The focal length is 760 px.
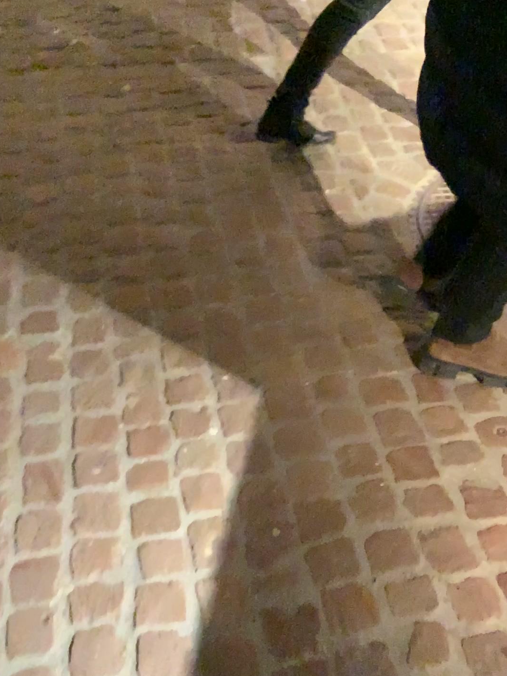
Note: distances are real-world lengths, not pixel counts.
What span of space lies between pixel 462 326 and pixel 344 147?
0.99 metres

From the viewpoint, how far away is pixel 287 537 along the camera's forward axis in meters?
1.47

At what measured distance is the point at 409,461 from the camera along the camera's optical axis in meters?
1.59

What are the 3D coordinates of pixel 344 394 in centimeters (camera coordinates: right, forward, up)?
(21, 172, -13)

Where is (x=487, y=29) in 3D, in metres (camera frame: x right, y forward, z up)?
(0.32, 1.05, 0.42)

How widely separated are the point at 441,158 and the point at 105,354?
904 millimetres

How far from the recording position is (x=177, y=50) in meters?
2.87

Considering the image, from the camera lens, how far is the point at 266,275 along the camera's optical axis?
2.00 meters

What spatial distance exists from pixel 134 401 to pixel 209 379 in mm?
176

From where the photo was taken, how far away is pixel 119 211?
2174 millimetres

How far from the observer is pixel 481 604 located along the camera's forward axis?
1364 mm

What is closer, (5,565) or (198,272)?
(5,565)

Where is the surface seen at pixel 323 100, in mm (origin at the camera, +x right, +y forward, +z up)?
(239, 2607, 809)

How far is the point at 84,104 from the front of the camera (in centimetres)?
258

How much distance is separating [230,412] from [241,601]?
0.44 m

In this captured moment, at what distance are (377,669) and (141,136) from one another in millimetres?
1772

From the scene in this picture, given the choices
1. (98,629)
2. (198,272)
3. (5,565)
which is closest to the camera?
(98,629)

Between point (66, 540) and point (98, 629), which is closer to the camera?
point (98, 629)

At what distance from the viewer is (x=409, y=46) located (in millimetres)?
2954

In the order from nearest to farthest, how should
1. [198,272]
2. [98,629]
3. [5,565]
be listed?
[98,629], [5,565], [198,272]

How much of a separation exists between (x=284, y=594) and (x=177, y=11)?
8.10 ft

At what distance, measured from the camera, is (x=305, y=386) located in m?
1.73
